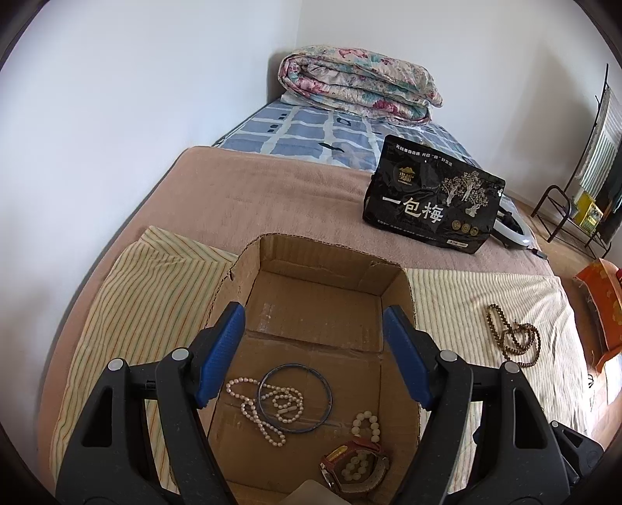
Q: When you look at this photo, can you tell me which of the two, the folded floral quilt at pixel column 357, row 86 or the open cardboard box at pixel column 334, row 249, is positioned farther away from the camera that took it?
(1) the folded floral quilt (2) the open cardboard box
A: 1
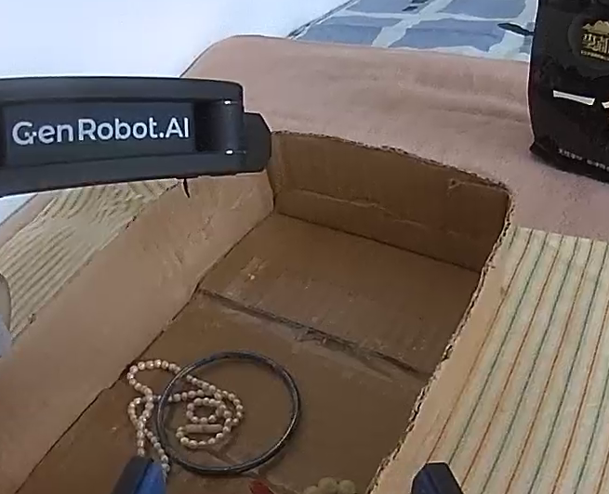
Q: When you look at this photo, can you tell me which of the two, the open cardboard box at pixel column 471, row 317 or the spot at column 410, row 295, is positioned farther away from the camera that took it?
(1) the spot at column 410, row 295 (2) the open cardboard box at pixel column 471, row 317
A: 1
